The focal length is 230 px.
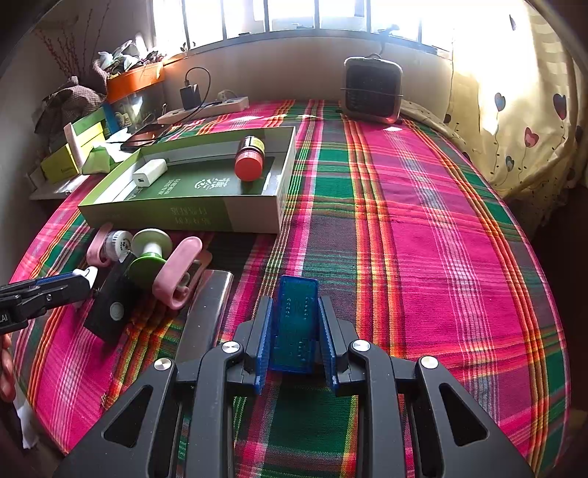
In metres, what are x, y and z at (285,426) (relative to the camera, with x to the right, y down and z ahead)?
(-0.003, 0.088, 0.085)

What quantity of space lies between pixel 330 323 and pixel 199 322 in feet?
0.24

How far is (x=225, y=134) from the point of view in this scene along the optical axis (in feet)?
0.83

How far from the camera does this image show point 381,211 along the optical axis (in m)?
0.19

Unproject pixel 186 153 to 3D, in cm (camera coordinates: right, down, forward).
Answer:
(-14.8, -12.9, 27.2)

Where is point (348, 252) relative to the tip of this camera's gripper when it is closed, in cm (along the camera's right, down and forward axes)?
(3.9, -3.2, 2.9)

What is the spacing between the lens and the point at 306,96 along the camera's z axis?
21.15 inches

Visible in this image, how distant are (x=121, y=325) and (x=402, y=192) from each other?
0.27 metres

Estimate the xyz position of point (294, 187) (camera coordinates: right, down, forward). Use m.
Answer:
(0.003, -0.058, 0.215)

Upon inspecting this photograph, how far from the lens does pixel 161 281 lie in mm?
122

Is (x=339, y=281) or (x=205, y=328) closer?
(x=205, y=328)

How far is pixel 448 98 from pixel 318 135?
429mm

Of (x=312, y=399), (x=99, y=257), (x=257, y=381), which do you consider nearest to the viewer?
(x=257, y=381)

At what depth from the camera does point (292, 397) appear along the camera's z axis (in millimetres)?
96

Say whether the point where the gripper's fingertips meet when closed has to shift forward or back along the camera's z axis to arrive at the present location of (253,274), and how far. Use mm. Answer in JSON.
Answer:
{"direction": "forward", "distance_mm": 20}

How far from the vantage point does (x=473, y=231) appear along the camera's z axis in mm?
166

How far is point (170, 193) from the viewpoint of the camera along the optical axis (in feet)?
0.73

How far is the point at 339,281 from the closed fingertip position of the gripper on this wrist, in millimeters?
35

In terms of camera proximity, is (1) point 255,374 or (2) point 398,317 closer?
(1) point 255,374

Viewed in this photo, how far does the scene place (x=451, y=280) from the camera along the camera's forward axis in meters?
0.13

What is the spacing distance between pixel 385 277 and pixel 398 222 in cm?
6.2

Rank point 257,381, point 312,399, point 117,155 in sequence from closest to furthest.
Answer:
1. point 257,381
2. point 312,399
3. point 117,155

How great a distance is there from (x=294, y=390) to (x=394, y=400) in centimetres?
6.2

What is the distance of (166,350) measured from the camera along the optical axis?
0.367ft

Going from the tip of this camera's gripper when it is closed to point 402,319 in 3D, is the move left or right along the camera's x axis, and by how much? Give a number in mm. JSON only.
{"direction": "right", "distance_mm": 65}

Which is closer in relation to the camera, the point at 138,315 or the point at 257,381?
the point at 257,381

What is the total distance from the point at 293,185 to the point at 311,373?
171 mm
